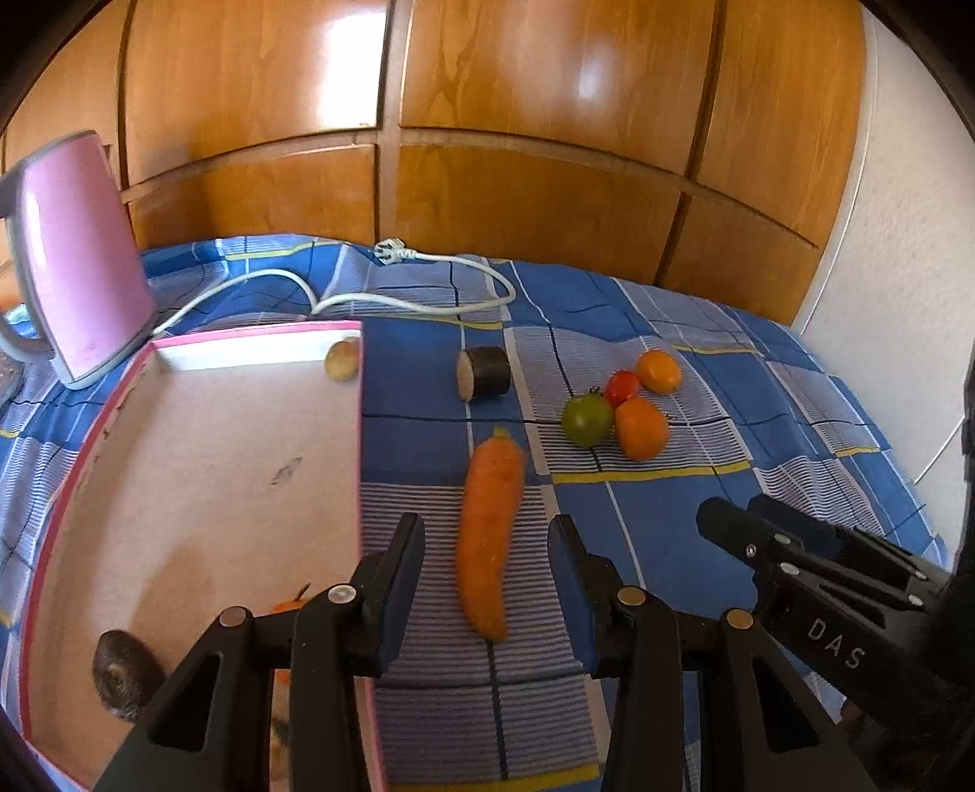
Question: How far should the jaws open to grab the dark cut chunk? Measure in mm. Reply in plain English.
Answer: The dark cut chunk is roughly 37 millimeters across.

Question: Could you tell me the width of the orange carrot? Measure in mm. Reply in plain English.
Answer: Side to side, the width of the orange carrot is about 24 millimeters.

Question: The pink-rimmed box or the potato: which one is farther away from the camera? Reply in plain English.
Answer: Of the pink-rimmed box and the potato, the one farther from the camera is the potato.

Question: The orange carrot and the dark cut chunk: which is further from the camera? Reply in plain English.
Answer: When the orange carrot and the dark cut chunk are compared by camera distance, the farther is the dark cut chunk.

